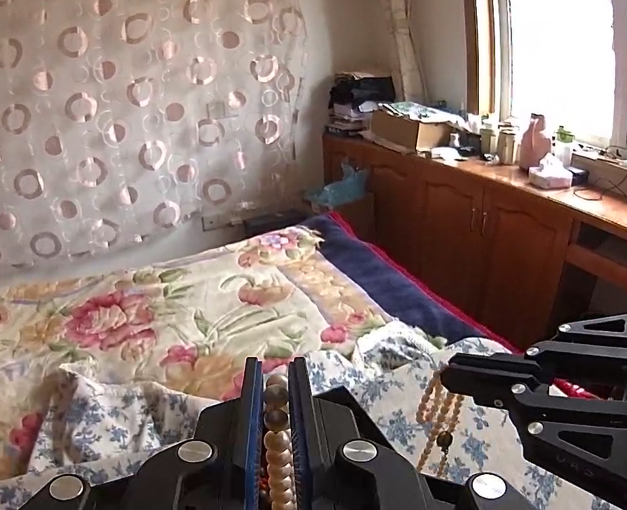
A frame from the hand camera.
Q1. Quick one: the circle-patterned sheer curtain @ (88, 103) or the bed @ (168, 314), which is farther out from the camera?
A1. circle-patterned sheer curtain

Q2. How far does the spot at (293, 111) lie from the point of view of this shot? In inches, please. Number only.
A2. 86.5

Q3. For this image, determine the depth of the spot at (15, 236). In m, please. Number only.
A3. 1.663

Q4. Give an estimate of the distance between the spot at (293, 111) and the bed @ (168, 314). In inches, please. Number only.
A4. 57.9

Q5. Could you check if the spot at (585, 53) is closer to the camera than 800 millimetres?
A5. no

